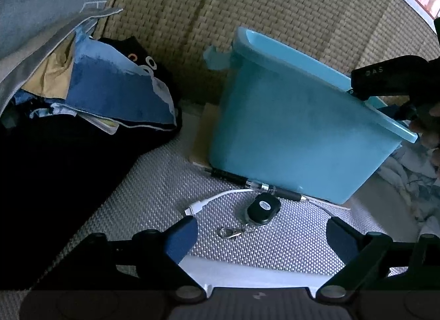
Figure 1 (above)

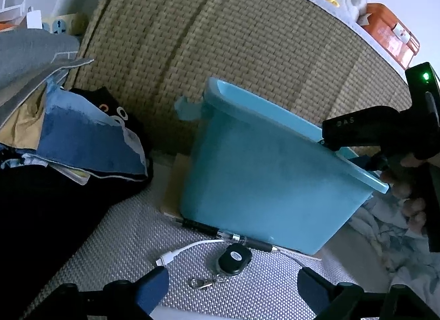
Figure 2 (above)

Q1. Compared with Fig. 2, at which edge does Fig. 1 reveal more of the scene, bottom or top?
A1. bottom

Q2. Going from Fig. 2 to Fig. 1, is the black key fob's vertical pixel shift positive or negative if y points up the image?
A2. positive

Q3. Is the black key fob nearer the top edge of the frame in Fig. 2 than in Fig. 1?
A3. no

